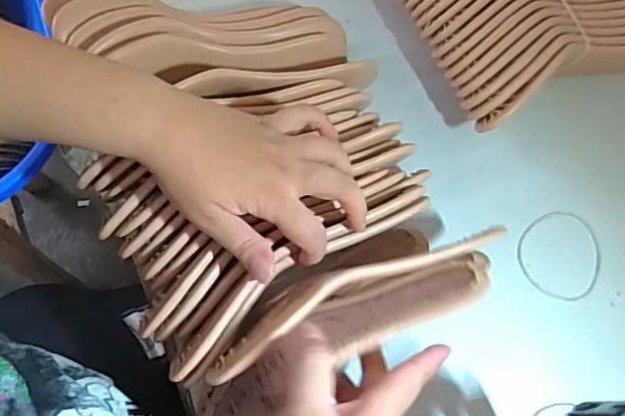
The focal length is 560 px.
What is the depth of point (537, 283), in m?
0.468
